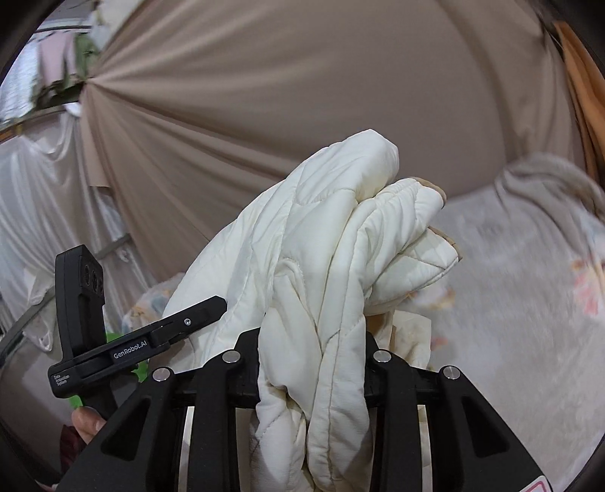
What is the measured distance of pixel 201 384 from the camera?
0.06m

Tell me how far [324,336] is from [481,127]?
2.042 ft

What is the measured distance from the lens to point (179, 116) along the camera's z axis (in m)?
0.51

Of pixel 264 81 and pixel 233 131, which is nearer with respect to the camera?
pixel 264 81

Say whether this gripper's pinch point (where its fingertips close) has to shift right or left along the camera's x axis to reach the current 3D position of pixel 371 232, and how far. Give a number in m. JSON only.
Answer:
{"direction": "right", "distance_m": 0.025}

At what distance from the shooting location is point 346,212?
0.09m

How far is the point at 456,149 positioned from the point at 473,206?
0.15 metres

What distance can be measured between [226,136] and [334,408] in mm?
626

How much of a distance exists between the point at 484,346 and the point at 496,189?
1.389 ft

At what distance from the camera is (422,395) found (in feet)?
0.20

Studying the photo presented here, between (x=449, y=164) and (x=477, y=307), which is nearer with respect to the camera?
(x=477, y=307)

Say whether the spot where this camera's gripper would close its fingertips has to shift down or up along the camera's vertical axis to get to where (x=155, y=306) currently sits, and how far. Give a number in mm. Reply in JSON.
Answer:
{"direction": "down", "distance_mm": 170}

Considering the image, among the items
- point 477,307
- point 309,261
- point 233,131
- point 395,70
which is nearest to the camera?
point 309,261

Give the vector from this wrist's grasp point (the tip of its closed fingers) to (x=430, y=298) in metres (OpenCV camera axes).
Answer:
(0.233, 0.048, 0.257)

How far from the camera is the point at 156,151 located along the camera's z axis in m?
0.60

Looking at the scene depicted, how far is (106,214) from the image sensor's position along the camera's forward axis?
0.69 meters

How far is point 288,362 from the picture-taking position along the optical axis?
71 mm

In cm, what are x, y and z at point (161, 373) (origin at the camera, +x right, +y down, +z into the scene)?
(-5.1, 4.3, 6.4)

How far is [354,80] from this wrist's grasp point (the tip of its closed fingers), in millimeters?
497

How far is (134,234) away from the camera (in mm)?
793

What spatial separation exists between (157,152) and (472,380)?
948mm

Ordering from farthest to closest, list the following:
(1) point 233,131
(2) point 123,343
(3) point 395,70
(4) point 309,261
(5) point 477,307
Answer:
(1) point 233,131
(3) point 395,70
(5) point 477,307
(2) point 123,343
(4) point 309,261

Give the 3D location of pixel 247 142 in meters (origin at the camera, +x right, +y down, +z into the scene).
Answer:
(-0.147, -0.281, 0.535)

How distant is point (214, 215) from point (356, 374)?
0.74 metres

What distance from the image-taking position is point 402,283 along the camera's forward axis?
0.10 metres

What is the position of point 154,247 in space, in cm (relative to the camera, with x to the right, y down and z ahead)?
(-65.9, -2.4, 87.5)
